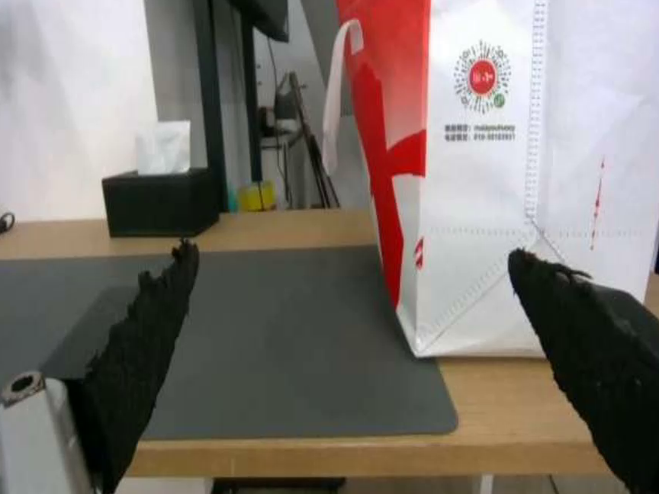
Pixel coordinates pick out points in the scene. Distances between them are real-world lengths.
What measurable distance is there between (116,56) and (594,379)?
40.58 inches

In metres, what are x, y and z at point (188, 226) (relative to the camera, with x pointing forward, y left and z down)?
(0.753, 0.290, -0.032)

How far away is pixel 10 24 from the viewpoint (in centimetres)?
86.0

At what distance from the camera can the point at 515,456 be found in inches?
11.72

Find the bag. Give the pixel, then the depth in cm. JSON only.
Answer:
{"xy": [534, 174], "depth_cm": 32.6}

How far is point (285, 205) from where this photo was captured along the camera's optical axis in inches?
88.65

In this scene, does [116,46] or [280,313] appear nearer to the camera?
[280,313]

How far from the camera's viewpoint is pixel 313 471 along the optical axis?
0.303 meters

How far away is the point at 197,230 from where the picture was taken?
771 millimetres

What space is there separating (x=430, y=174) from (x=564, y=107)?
0.117m

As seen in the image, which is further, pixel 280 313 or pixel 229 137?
pixel 229 137

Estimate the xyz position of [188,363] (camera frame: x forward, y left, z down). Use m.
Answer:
(0.389, 0.151, 0.093)

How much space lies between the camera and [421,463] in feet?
0.981

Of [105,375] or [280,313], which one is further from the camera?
[280,313]

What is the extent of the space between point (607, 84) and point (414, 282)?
20.1cm

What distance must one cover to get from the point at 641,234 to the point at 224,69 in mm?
1134

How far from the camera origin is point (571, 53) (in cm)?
31.2

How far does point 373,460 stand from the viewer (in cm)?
30.0
